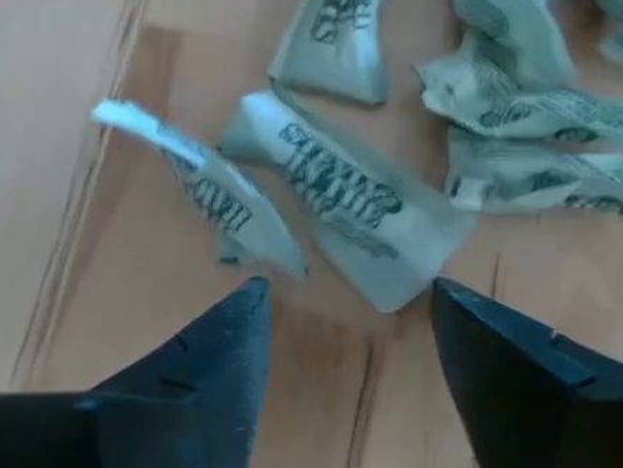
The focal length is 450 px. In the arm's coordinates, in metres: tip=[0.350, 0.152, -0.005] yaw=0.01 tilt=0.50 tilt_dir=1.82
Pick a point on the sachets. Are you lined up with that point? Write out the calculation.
Sachets: pixel (335, 194)
Where the gripper would land: (354, 294)
Offset right in the picture ≈ -0.004 m
Offset up in the picture ≈ 0.023 m
Picture right, in the arm's axes = (cos(yaw), sin(yaw)) = (cos(0.01), sin(0.01)) = (1.000, 0.010)
Picture up, in the arm's axes = (-sin(yaw), cos(yaw)) = (-0.010, 1.000)
Move = offset right × picture right + offset up × picture up = -0.004 × (1.000, 0.010) + 0.023 × (-0.010, 1.000) = (-0.004, 0.023) m
Goal = tip + move = (0.350, 0.152) + (-0.004, 0.023) = (0.346, 0.175) m
Length of the move = √((-0.004)² + 0.023²) = 0.023 m
Lined up (within 0.02 m)? 0.023 ≥ 0.02, so no
